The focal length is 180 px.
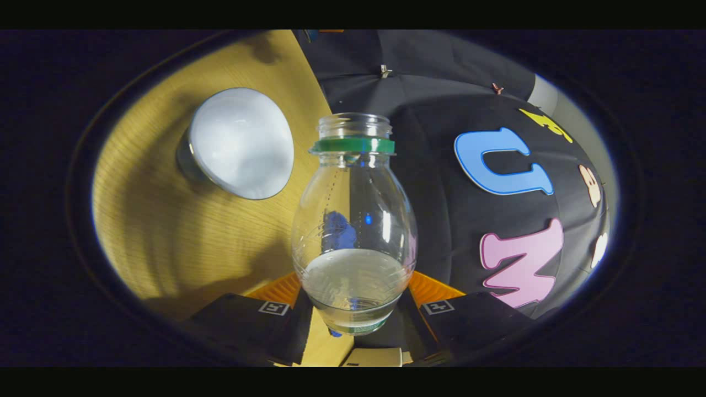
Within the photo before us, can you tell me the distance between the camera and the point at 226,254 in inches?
3.49

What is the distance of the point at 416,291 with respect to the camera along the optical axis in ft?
0.306

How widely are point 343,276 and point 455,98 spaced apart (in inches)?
24.66

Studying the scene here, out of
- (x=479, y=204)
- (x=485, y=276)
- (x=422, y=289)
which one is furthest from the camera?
(x=479, y=204)

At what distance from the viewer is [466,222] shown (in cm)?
42.9

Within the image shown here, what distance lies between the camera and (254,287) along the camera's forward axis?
0.110 metres

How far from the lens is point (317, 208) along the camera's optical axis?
3.18 inches

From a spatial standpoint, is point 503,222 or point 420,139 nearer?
point 503,222

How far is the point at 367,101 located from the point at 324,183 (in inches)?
22.40

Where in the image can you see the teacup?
(240, 143)

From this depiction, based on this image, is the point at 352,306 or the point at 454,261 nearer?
the point at 352,306

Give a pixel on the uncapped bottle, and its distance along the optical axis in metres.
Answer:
(353, 220), 0.077 metres

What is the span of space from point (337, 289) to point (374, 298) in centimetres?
2.2

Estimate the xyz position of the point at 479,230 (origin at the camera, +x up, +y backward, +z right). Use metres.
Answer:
(-0.089, -0.400, 0.353)

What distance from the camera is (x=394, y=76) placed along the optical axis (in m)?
0.438

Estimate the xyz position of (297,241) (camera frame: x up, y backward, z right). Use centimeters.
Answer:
(-2.3, -8.7, -3.0)

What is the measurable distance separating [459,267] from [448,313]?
42.0cm

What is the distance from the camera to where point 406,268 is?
0.287 ft

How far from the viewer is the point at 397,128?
510 mm
